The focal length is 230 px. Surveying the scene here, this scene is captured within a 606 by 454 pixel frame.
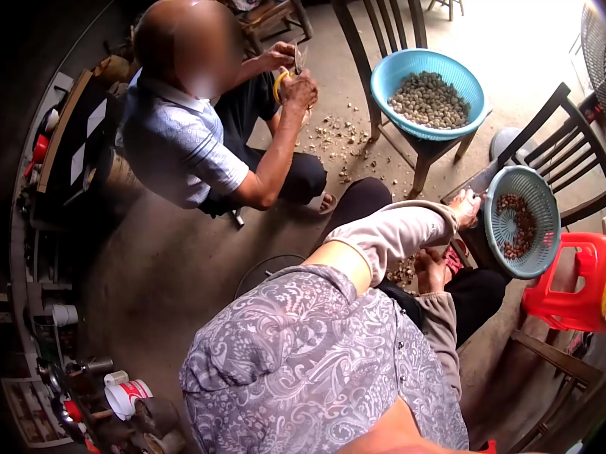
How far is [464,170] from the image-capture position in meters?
0.807

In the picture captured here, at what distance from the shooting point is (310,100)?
1.754ft

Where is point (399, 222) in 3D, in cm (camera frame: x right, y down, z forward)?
(14.3, -0.6, 32.5)

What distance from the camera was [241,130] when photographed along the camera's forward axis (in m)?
0.751

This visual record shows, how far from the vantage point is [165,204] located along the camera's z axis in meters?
1.184

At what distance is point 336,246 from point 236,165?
32.1cm

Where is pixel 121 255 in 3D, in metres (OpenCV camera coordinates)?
(-1.315, 0.212, 1.311)

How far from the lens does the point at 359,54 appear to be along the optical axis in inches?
20.39

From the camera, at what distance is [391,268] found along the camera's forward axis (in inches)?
34.08

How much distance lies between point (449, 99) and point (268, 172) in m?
0.586

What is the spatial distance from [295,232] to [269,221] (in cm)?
12.6

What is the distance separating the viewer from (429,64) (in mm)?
518

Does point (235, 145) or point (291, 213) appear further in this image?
point (291, 213)

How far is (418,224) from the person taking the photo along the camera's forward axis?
0.344m

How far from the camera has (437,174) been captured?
33.16 inches

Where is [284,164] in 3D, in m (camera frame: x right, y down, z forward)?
(-0.044, -0.149, 0.541)

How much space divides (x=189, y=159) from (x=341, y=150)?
2.388ft

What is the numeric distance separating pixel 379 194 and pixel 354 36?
45.1cm

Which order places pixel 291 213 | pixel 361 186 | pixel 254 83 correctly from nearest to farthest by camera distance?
pixel 361 186
pixel 254 83
pixel 291 213

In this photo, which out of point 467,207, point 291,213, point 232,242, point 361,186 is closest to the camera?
point 467,207

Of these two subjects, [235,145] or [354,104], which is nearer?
[235,145]

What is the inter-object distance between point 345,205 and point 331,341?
1.378 ft
